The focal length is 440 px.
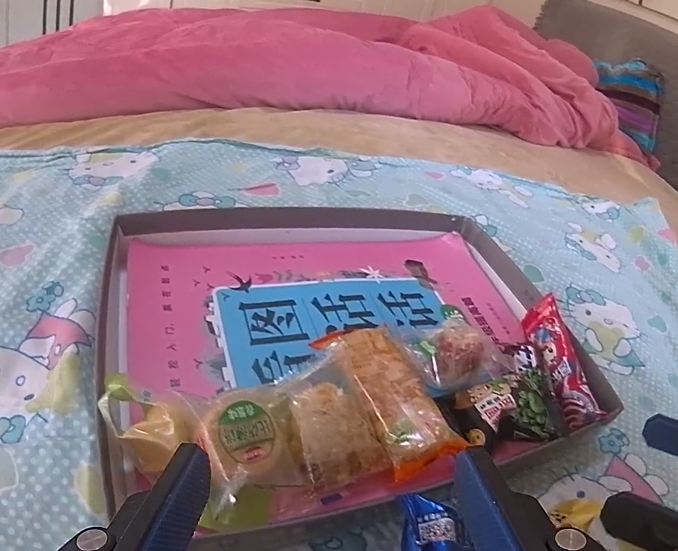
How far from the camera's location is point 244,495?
0.538 ft

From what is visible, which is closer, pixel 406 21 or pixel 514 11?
pixel 406 21

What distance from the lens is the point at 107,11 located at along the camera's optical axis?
6.588 feet

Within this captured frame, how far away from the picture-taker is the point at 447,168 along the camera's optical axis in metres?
0.561

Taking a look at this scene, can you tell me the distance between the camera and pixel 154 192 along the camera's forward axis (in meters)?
0.361

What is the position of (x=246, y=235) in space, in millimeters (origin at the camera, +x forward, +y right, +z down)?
(330, -70, -31)

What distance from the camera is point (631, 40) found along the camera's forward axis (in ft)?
4.538

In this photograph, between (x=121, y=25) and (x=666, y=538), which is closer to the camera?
(x=666, y=538)

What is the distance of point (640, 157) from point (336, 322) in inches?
62.33

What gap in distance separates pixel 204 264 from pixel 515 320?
244 mm

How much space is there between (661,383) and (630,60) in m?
1.738

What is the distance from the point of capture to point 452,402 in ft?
0.777

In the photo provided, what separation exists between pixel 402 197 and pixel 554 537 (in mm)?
418

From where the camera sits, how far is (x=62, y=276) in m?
0.254

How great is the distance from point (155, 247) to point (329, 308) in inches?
5.24

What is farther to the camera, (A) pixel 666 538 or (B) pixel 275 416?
(B) pixel 275 416

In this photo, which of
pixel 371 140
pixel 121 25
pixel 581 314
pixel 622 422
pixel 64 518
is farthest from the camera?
pixel 121 25

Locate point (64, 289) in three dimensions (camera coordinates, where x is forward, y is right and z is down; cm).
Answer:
(24.8, -17.9, 0.3)

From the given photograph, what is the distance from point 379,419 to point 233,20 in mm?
758

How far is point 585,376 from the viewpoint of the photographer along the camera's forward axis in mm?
270

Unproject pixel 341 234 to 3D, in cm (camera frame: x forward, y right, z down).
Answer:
(36.2, 0.2, -3.4)

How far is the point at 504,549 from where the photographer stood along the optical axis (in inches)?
2.85

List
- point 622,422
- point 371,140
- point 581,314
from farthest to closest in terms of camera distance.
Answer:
1. point 371,140
2. point 581,314
3. point 622,422
